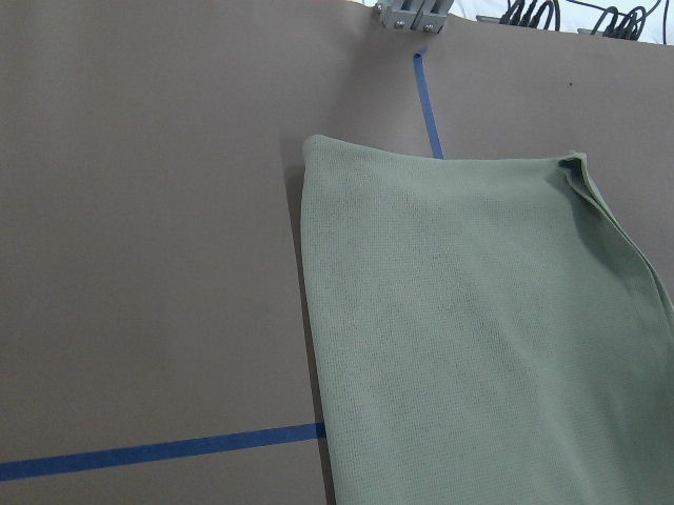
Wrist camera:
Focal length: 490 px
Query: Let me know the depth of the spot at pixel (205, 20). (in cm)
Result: 44.6cm.
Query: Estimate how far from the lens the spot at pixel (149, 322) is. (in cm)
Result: 33.6cm.
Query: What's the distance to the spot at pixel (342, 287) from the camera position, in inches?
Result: 15.0in.
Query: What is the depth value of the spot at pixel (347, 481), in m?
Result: 0.325m.
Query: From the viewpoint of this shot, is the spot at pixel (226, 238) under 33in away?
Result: Yes.
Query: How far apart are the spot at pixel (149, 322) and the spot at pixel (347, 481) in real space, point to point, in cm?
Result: 17.1cm.
